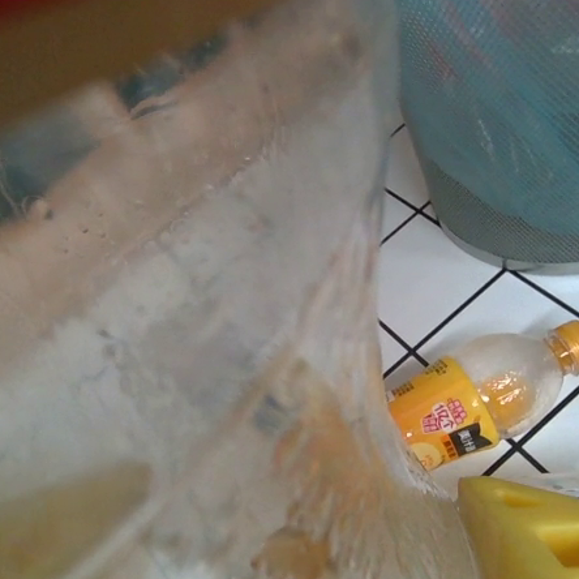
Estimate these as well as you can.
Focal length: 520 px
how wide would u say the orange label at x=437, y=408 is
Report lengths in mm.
around 50 mm
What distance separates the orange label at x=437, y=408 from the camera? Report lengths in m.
around 0.302 m
